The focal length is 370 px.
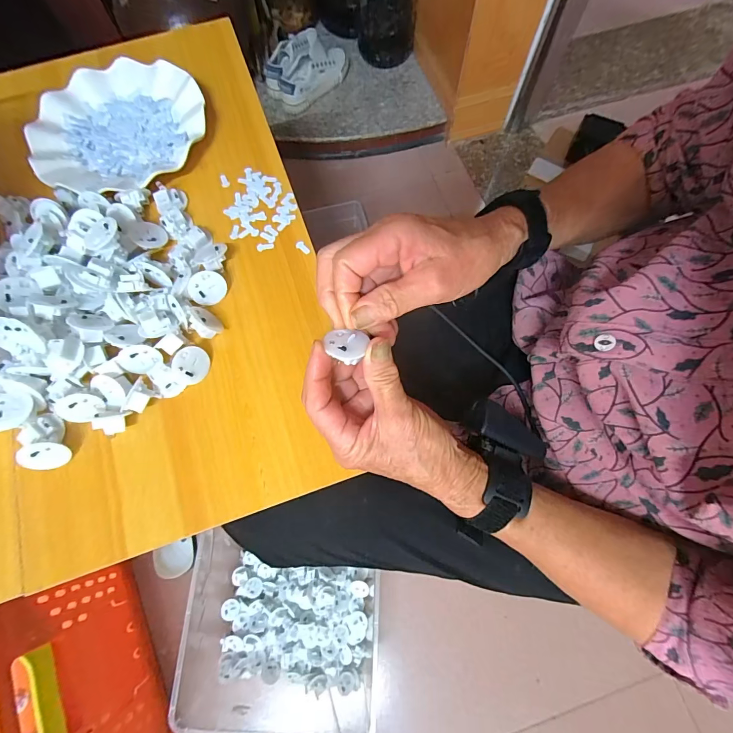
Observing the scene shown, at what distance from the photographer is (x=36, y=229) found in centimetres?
31.8

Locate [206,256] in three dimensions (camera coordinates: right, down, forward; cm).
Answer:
(-15.0, -10.4, 34.3)

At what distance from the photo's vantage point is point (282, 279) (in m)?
0.357

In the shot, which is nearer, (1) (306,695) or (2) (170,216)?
(2) (170,216)

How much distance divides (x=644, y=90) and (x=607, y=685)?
1513 mm

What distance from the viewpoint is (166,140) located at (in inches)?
15.91

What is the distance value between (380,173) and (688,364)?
3.473ft

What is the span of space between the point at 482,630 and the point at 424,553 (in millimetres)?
546

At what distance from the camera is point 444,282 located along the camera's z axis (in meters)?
0.232

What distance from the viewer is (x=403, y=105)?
1037 mm

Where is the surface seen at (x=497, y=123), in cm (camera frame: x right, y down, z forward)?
(37.0, -68.8, 103.6)

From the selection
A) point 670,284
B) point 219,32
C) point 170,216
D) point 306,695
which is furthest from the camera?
point 306,695

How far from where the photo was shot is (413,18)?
3.379ft

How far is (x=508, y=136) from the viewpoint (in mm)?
1066

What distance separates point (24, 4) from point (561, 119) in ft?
4.523

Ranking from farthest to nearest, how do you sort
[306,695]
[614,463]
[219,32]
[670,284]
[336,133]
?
[336,133], [306,695], [219,32], [614,463], [670,284]

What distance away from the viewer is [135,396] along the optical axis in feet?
0.996

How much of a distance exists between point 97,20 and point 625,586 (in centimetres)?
146.4

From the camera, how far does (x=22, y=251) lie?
0.313 m

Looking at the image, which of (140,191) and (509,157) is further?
(509,157)

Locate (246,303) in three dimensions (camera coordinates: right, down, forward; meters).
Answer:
(-0.114, -0.060, 0.349)

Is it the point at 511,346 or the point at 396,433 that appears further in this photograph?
the point at 511,346

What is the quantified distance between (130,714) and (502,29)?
149.9cm
